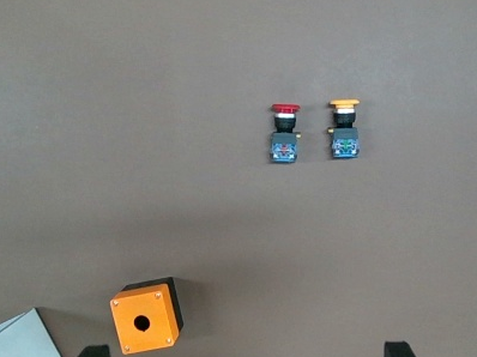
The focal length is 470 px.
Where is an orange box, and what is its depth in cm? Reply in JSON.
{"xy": [146, 307], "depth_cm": 61.0}
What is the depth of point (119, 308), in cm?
61.2
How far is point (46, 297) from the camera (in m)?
0.676
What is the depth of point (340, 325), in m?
0.674
